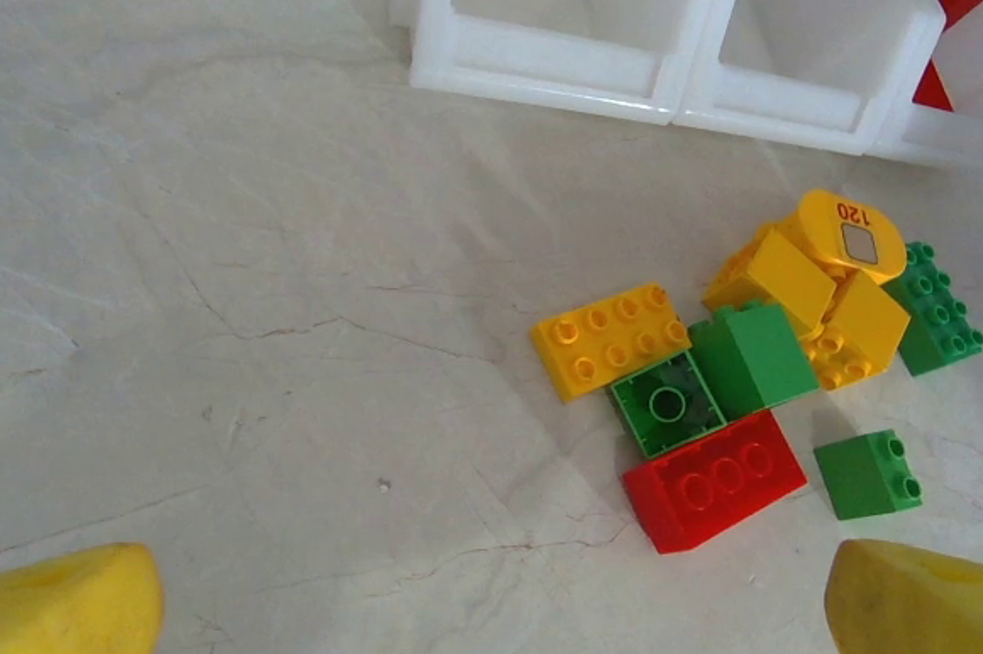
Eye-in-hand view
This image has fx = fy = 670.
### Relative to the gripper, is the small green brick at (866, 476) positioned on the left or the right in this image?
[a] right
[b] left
a

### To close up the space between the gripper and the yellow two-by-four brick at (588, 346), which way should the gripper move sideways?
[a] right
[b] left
a

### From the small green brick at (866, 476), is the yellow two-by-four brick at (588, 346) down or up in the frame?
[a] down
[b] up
b

